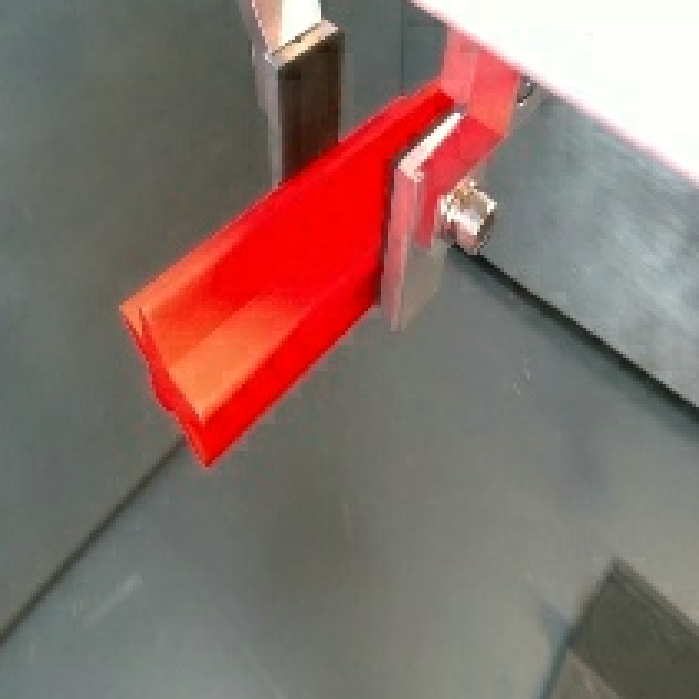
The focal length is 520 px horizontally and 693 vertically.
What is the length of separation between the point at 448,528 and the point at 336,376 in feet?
0.316

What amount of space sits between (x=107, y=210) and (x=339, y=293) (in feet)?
0.623

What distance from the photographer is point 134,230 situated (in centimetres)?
27.3

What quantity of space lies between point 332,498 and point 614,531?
0.155 m

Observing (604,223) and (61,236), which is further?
(604,223)

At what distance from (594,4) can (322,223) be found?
0.073 metres

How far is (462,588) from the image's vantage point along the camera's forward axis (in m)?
0.271

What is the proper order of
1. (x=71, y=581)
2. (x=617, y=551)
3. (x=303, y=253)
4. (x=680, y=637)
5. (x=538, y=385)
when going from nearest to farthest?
(x=303, y=253), (x=680, y=637), (x=71, y=581), (x=617, y=551), (x=538, y=385)

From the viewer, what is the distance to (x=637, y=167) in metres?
0.336

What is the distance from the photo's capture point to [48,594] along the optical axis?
0.825 feet

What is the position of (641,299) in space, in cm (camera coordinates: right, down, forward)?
(18.3, -2.3, 33.6)

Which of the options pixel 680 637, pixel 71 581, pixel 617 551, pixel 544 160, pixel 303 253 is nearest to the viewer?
pixel 303 253

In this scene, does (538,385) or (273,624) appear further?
(538,385)

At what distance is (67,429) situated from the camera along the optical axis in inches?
9.96

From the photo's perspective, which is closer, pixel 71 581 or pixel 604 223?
pixel 71 581

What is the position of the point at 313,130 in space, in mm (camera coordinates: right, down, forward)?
(-10, -44, 137)

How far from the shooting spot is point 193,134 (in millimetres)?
293

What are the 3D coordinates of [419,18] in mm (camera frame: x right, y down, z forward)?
(52, -187, 391)

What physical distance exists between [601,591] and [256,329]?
209mm

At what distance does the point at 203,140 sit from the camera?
0.297 metres

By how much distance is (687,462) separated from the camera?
31.7 centimetres

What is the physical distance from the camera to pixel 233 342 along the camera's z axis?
0.114 meters

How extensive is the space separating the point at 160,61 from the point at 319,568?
8.84 inches
